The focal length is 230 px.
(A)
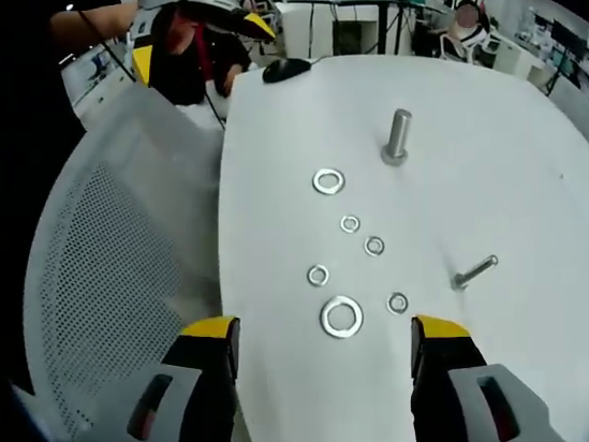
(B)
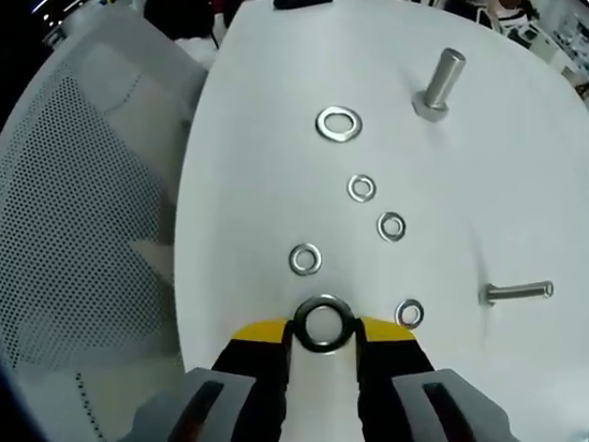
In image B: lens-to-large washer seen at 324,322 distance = 12.1 centimeters
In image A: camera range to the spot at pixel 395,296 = 17.0 centimeters
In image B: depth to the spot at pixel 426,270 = 12.2 centimeters
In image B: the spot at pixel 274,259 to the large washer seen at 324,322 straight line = 4.7 centimeters
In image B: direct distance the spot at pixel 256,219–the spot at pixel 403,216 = 9.4 centimeters
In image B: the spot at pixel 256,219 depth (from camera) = 14.4 centimeters
